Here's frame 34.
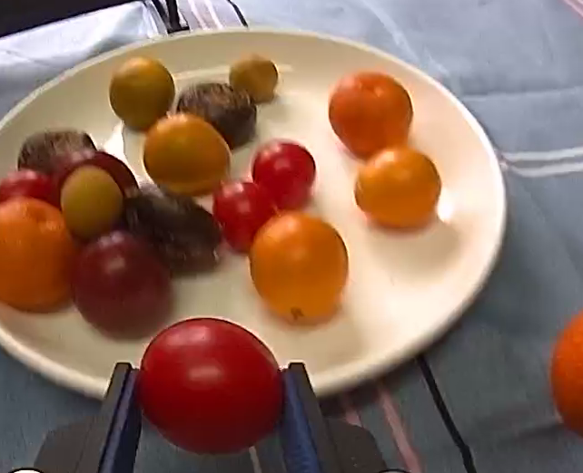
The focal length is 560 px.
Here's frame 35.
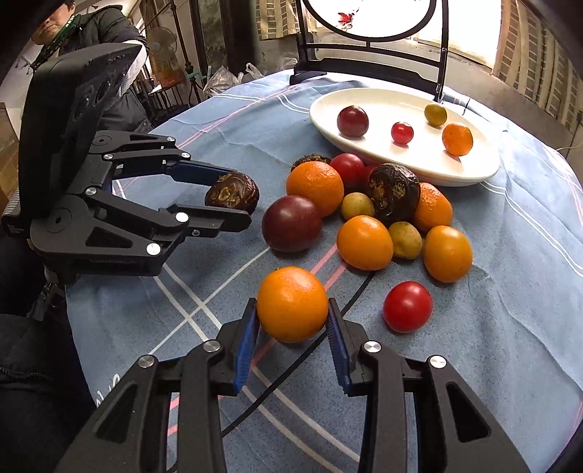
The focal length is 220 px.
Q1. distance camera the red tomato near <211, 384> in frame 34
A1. I'd say 105 mm.

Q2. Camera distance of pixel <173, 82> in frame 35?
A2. 1863 mm, roughly.

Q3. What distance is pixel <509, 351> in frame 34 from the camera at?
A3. Approximately 211 mm.

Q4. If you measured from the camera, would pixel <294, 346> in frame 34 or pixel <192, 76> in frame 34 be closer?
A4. Looks like pixel <294, 346> in frame 34.

